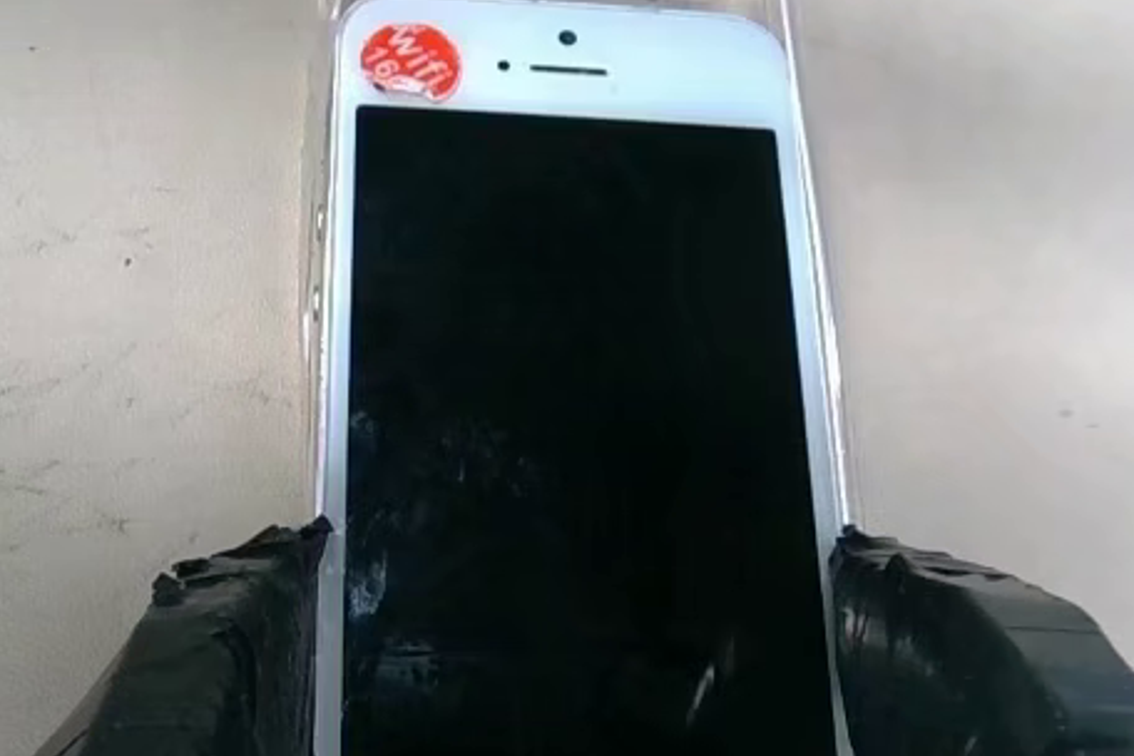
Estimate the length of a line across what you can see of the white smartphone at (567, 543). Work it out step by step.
True size: about 5.2 cm
Endpoints: (331, 543), (829, 543)
Size in pixels = 829 - 331 = 498 px
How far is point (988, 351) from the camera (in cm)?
12.6
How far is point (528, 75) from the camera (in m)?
0.12
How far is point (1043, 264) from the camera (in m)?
0.13
